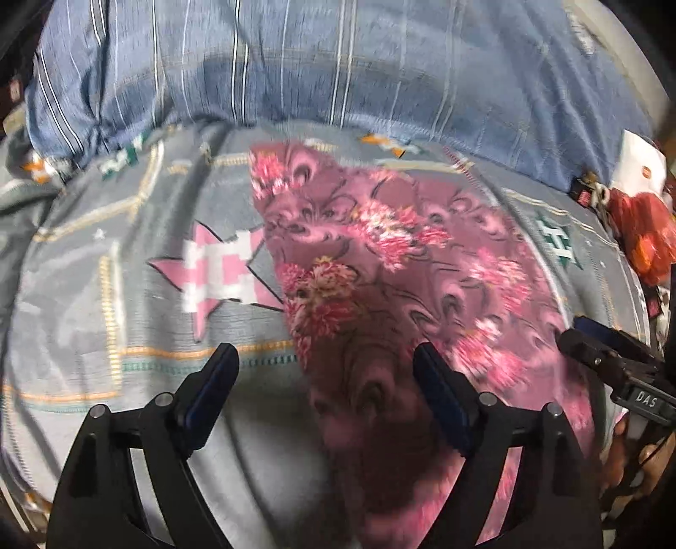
the spot at (x=222, y=320) observed depth ... 0.153 m
the small pink floral garment @ (x=402, y=262) distance from viewpoint ... 0.144 m
measured distance the spot at (x=144, y=147) to the spot at (x=475, y=275) ... 0.388 m
range to the grey patterned bedsheet @ (x=127, y=338) ... 0.123 m
the spot at (x=148, y=140) camera depth ... 0.251 m
the spot at (x=269, y=340) camera range ... 0.151 m
greater camera distance (the spot at (x=353, y=205), the spot at (x=144, y=147)) ... The spot at (x=144, y=147)
the spot at (x=475, y=275) depth from viewpoint ... 0.149 m
